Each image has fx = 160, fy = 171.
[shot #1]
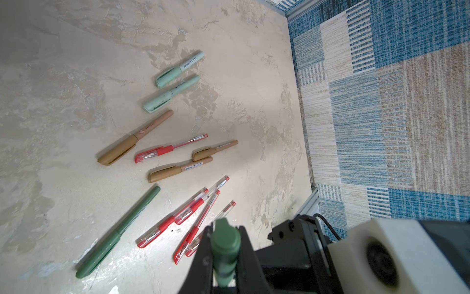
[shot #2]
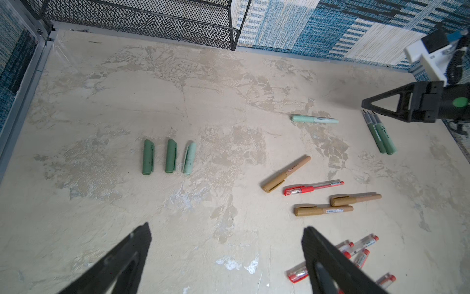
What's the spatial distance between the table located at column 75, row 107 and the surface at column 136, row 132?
about 115 millimeters
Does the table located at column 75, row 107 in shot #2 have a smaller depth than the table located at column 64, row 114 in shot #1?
no
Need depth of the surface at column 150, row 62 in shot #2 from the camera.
about 371 millimeters
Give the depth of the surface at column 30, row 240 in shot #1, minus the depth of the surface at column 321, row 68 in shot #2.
-314 millimeters
